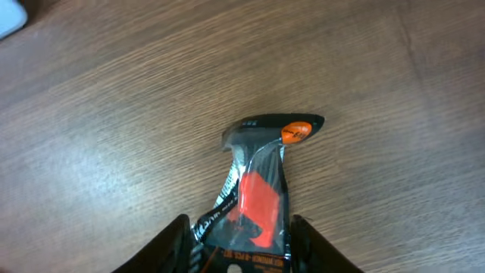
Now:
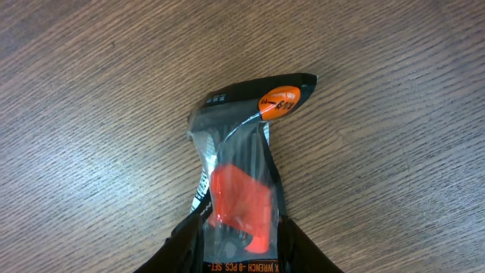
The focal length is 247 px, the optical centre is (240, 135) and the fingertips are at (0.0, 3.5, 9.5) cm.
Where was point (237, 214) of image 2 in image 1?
[254, 211]
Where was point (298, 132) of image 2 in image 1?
[305, 156]
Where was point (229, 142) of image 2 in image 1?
[257, 155]
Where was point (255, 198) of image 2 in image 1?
[268, 201]
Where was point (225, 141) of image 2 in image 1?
[255, 154]
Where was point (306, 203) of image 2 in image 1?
[304, 214]
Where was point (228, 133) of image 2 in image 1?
[257, 149]
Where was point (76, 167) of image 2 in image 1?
[128, 159]
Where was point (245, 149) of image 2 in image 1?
[266, 162]
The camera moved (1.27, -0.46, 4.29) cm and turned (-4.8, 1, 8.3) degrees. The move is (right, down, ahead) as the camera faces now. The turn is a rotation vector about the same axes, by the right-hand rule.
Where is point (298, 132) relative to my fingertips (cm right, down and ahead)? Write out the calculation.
Match in image 1: (305, 156)
Lens distortion: small
Without the rotation = (305, 156) rotated by (4.8, -1, -8.3) degrees = (301, 126)
Parallax in y = 126 - 132 = -6 px, too small to triangulate
Depth by eye ≈ 14.2 cm
Right of the camera = (x - centre x) * depth / focal length = (298 - 240) * 14.2 / 247 = 3.3 cm
Down from the camera = (y - centre y) * depth / focal length = (132 - 135) * 14.2 / 247 = -0.2 cm
Offset = (right, down, depth) - fingertips = (3.3, -0.2, 14.2) - (0.0, 3.5, 9.5) = (3.3, -3.7, 4.7) cm
Is that point where the fingertips would close? no
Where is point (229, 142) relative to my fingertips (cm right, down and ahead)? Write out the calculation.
Match in image 1: (257, 155)
Lens distortion: small
Without the rotation = (257, 155) rotated by (4.8, -1, -8.3) degrees = (254, 132)
Parallax in x = 254 - 229 = 25 px
Pixels from centre = 254 - 240 = 14 px
Depth = (focal length * move right - pixels from centre * move ahead) / parallax = (247 * 1.27 - 14 * 4.29) / 25 = (313.69 - 60.06) / 25 = 253.63 / 25 = 10.1 cm
Right of the camera = (x - centre x) * depth / focal length = (229 - 240) * 10.1 / 247 = -0.4 cm
Down from the camera = (y - centre y) * depth / focal length = (142 - 135) * 10.1 / 247 = 0.3 cm
Offset = (right, down, depth) - fingertips = (-0.4, 0.3, 10.1) - (0.0, 3.5, 9.5) = (-0.4, -3.2, 0.6) cm
Is that point where the fingertips would close? no
